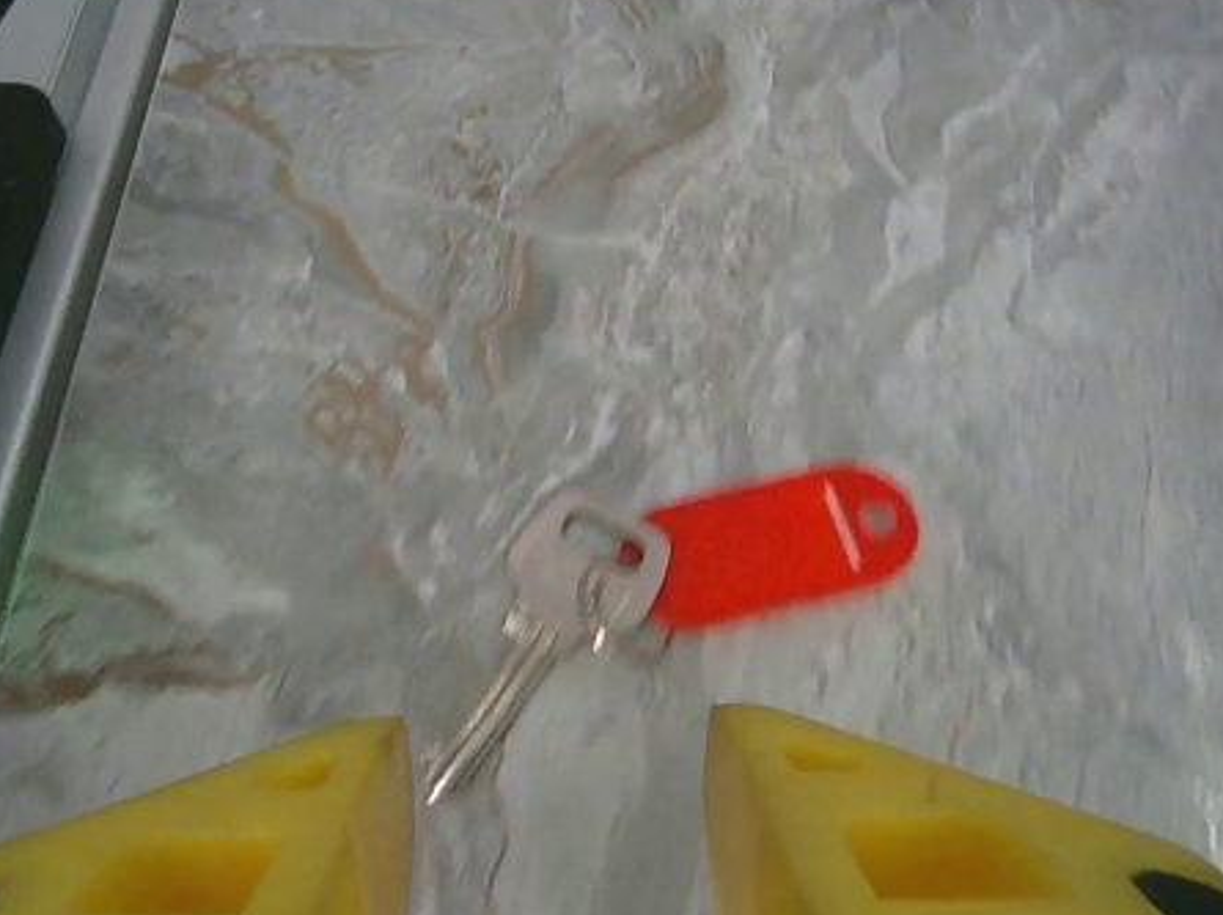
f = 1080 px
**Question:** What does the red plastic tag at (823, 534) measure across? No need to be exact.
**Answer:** 0.02 metres

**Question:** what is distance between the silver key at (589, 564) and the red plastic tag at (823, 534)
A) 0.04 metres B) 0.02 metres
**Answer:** A) 0.04 metres

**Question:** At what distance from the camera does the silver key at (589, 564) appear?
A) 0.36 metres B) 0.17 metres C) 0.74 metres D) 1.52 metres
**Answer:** B) 0.17 metres

